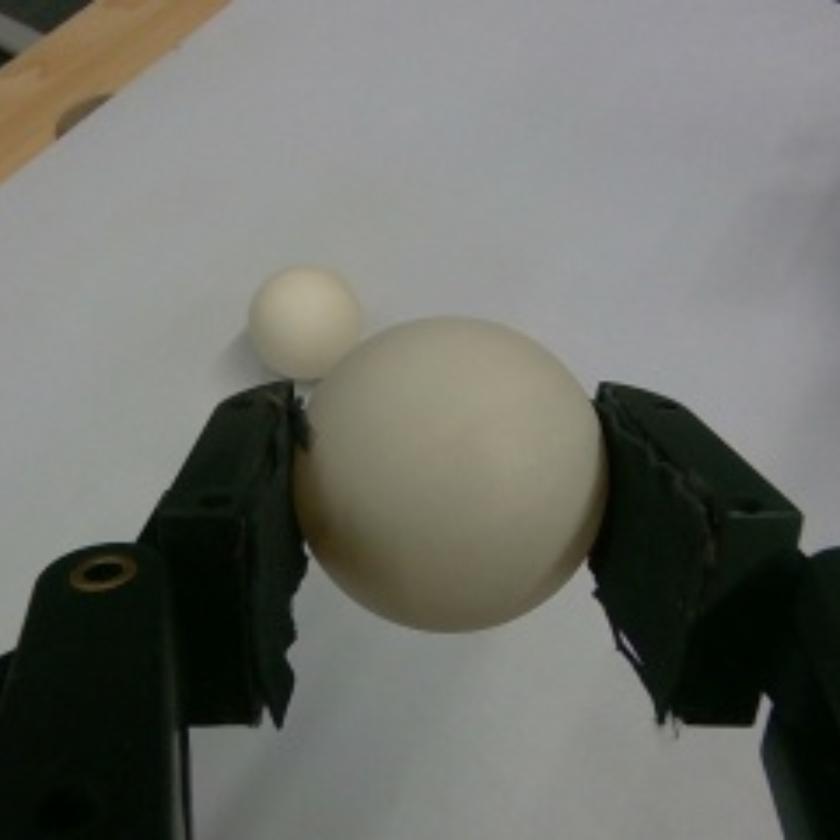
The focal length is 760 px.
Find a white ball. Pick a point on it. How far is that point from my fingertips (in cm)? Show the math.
Where the fingertips would meet: at (439, 471), depth ~ 11.4 cm
White ball: at (449, 470), depth ~ 7.4 cm
Forward = object depth - fingertip depth = 7.4 - 11.4 = -4.0 cm
Right of the fingertips ~ -0.2 cm
Down from the fingertips ~ -0.3 cm
Total distance = sqrt(forward**2 + right**2 + down**2) = sqrt((-4.0)**2 + (-0.2)**2 + (-0.3)**2) = 4.0 cm
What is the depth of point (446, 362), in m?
0.08
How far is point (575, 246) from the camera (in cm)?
31.0
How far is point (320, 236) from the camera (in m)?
0.32
